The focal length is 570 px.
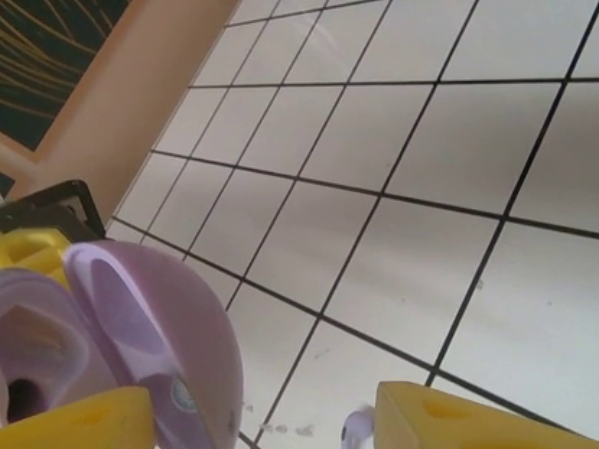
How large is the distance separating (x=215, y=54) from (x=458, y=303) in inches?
20.60

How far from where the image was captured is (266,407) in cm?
40.5

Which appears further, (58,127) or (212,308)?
(58,127)

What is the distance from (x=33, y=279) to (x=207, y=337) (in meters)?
0.030

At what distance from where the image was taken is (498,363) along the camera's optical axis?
1.036 ft

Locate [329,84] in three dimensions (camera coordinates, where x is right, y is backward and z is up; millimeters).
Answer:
(28, -540, 133)

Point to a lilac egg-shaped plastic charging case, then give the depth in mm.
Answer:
(100, 335), 99 mm

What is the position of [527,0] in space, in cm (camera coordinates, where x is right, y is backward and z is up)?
(16.7, -42.5, 16.4)

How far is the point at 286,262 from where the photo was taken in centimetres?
46.3

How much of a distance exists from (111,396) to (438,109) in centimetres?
39.0

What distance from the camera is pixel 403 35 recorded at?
1.649 feet

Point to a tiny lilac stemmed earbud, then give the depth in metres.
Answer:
(355, 436), 0.346 metres

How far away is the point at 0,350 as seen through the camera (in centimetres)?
9.2

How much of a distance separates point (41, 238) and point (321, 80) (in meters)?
0.442

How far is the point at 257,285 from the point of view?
1.553ft

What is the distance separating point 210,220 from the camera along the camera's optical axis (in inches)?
22.29

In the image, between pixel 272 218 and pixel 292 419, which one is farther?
pixel 272 218

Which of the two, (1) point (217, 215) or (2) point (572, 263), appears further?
(1) point (217, 215)

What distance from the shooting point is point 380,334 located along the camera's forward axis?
373 mm
